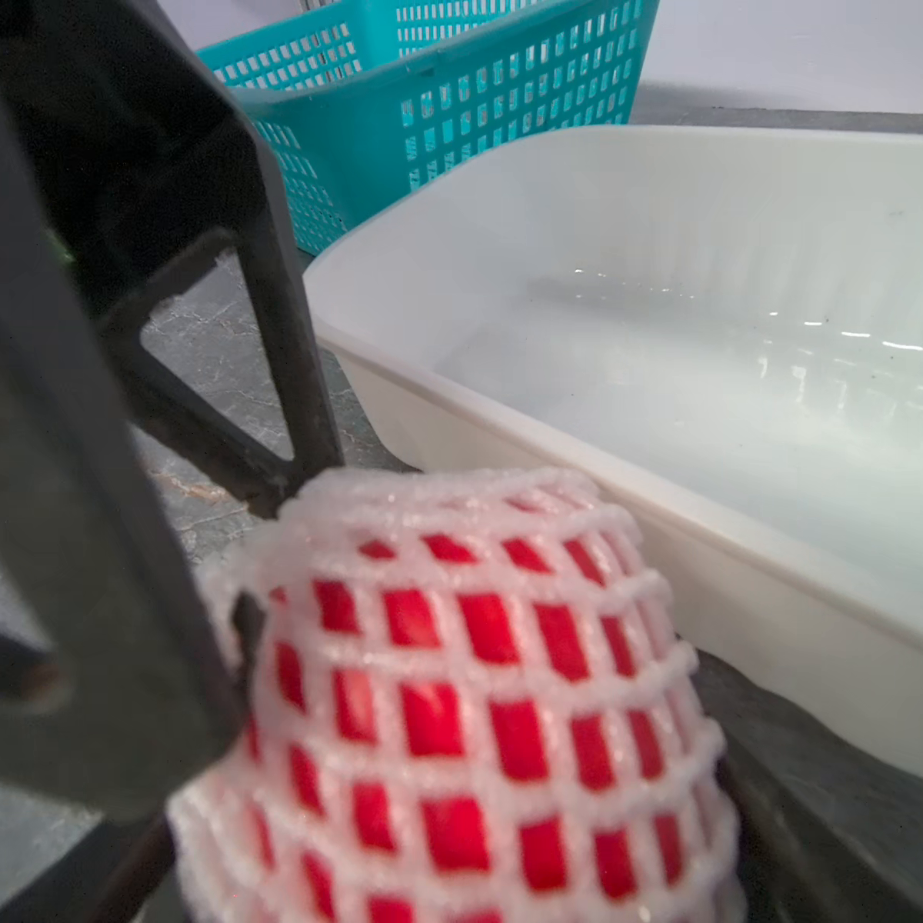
Which vertical direction in the frame gets the white plastic tub located at (849, 344) over to the basket located at (383, 91)? up
Which way in the frame, right or left, does the basket located at (383, 91) need to be nudged to align with the gripper? right
Does a move to the right take the gripper toward the white plastic tub located at (849, 344)? (Y/N) Y
